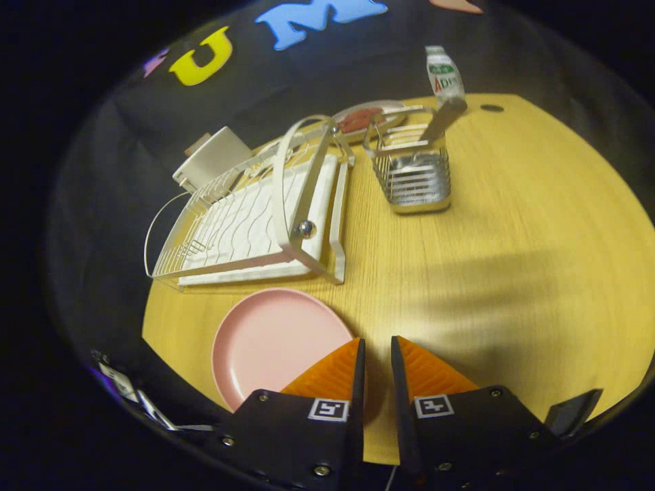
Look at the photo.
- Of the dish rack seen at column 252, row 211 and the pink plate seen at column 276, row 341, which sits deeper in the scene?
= dish rack
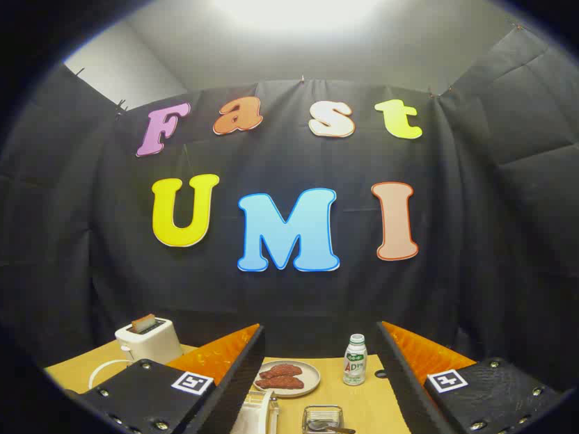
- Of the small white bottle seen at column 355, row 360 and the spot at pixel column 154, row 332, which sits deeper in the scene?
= spot at pixel column 154, row 332
